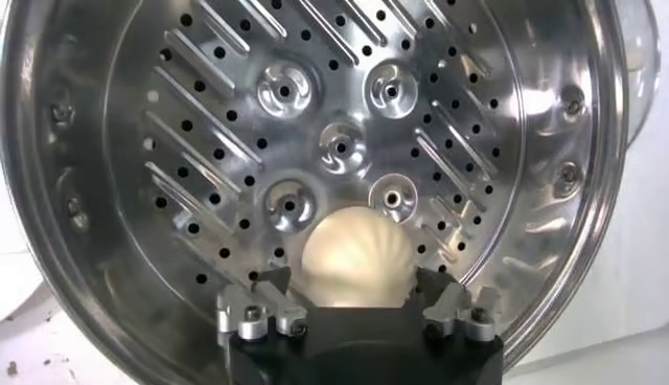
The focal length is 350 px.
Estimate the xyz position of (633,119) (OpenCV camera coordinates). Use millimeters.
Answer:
(389, -101, 452)

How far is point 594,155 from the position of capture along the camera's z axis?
0.205 m

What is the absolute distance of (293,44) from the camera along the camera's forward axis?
21.5 cm

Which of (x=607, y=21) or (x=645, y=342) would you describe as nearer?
(x=607, y=21)

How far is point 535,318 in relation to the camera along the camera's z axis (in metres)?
0.215

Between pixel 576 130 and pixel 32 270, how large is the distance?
1.480 feet

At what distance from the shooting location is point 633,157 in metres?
0.463

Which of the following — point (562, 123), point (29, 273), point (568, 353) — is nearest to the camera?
point (562, 123)

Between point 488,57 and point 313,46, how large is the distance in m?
0.121

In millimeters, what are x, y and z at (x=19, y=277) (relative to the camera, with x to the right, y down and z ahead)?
(-289, 73, 312)

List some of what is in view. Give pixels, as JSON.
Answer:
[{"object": "perforated tray", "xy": [315, 106]}]

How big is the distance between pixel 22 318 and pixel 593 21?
509 millimetres

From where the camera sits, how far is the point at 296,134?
9.37 inches

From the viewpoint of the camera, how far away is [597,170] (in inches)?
8.01

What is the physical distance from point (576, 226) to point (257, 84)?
0.705 ft

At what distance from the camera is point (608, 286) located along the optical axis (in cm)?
48.4

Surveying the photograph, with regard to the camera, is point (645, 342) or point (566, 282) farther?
point (645, 342)

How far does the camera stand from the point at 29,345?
332 millimetres
